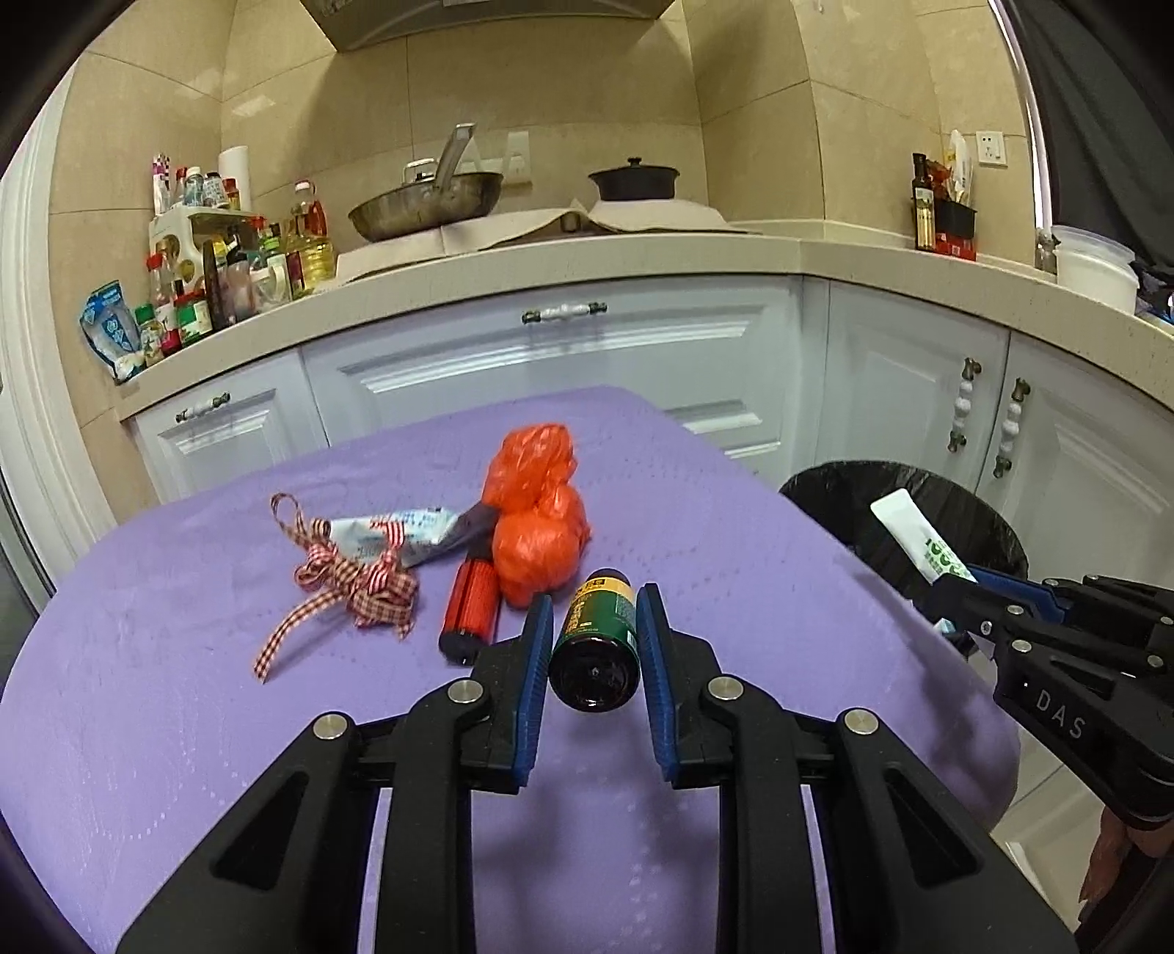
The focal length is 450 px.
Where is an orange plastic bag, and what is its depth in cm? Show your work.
Location: (540, 538)
Endpoints: (498, 522), (582, 505)
Size in the image = √((582 − 498)² + (522 − 505)²) = 86 px
Actual size ≈ 4.2 cm
Depth = focal length × actual size ÷ size in the image = 450 × 4.2 ÷ 86 = 22.0 cm
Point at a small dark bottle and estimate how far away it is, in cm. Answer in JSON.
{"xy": [593, 660], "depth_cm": 9.9}
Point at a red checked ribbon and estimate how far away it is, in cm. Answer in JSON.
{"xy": [381, 591], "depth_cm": 20.3}
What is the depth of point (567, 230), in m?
0.591
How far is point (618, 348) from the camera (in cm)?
64.7
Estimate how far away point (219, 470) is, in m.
0.556
